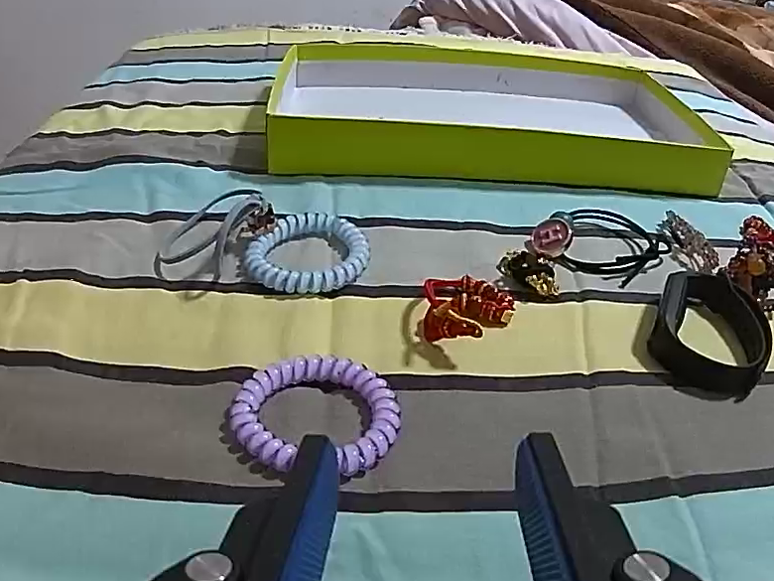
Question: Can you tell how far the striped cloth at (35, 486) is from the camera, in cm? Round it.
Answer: Maybe 16 cm.

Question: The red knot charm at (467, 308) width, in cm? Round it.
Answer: Around 4 cm, I'd say.

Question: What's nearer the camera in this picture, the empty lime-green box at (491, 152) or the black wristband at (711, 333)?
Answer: Should be the black wristband.

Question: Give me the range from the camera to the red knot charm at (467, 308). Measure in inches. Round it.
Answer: Maybe 10 in.

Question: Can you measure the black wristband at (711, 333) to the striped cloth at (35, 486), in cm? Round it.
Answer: Estimated: 27 cm.

